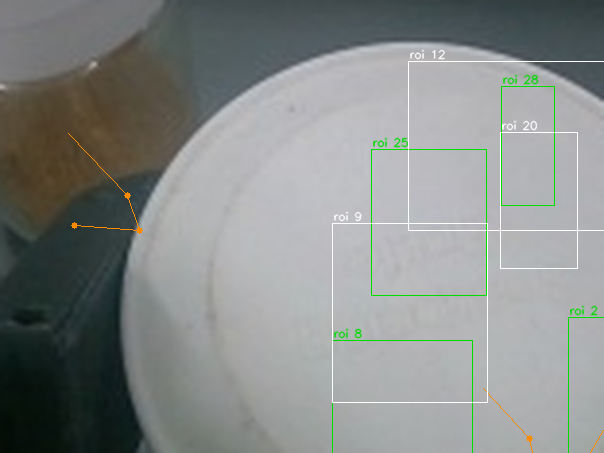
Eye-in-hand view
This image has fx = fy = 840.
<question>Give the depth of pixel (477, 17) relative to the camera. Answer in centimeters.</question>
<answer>around 27.5 cm</answer>
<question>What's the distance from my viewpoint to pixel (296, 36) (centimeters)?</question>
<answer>around 27.6 cm</answer>
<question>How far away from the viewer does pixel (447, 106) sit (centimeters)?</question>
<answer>around 8.9 cm</answer>
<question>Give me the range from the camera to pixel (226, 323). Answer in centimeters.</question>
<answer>around 7.9 cm</answer>
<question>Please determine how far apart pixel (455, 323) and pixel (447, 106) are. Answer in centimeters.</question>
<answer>around 2.4 cm</answer>
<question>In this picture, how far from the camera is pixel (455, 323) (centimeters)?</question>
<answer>around 7.9 cm</answer>
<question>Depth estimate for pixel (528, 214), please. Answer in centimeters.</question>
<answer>around 8.3 cm</answer>
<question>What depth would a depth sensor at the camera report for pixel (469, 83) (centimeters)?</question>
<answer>around 9.0 cm</answer>
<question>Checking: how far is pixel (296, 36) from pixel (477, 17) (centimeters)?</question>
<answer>around 6.1 cm</answer>
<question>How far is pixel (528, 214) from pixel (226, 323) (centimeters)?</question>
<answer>around 3.1 cm</answer>
